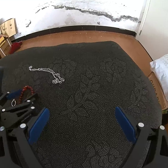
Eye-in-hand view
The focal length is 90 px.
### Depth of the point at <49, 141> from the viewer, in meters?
0.147m.

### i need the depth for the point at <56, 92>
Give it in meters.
0.208m.

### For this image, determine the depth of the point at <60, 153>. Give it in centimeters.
13.3cm.

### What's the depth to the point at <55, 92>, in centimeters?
20.8cm.

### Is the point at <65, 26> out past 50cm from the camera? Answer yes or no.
Yes.

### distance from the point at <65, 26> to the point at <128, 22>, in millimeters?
1117mm.

